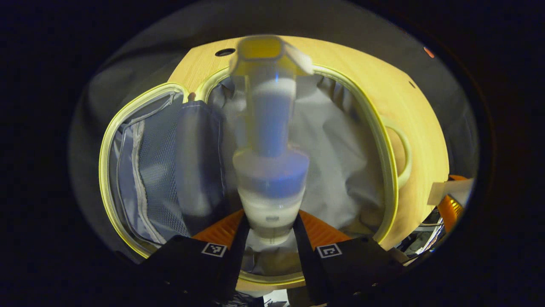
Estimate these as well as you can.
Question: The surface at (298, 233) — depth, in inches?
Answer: Maybe 3.8 in.

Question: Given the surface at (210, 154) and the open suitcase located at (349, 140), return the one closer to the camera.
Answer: It looks like the surface at (210, 154) is nearer.

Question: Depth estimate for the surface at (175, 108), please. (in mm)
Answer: That's 149 mm.

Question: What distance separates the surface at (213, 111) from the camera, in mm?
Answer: Close to 154 mm.

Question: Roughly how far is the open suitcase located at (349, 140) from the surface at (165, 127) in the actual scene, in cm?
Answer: Approximately 26.5 cm.

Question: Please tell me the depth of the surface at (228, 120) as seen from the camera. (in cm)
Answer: I'd say 18.6 cm.

